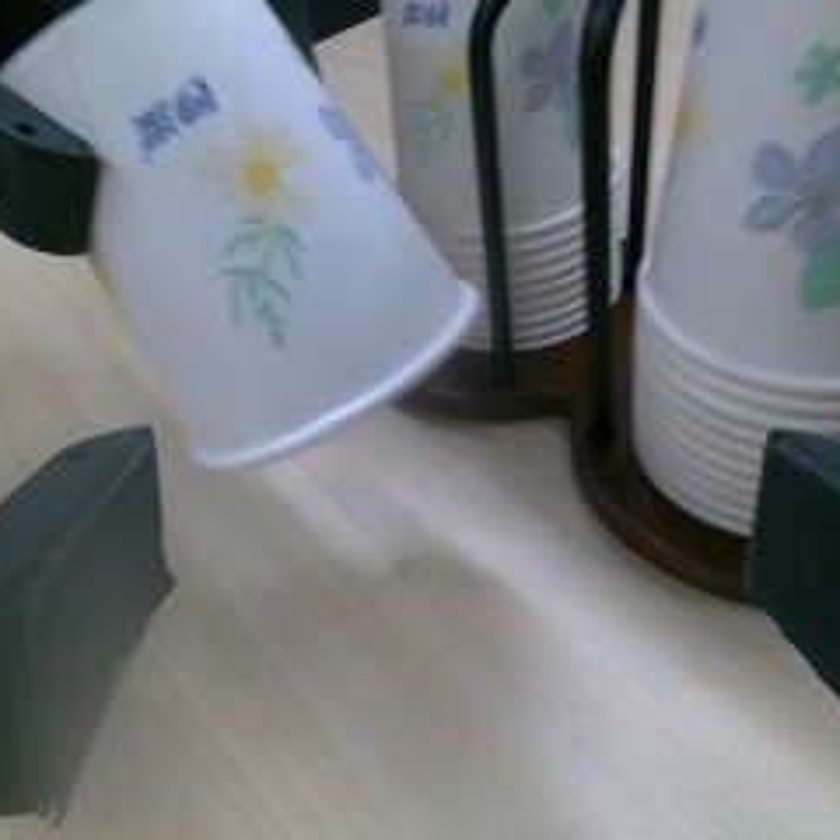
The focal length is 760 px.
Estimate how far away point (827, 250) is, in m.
0.132
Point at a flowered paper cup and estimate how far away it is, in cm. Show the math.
Location: (299, 306)
Endpoints: (107, 268), (360, 141)
Apparent size = sqrt((360 - 107)^2 + (268 - 141)^2) = 283 px
Real size: about 5.3 cm
Distance from the camera = focal length * real size / apparent size = 760 * 5.3 / 283 = 14.2 cm
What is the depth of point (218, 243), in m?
0.133
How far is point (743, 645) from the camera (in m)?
0.178
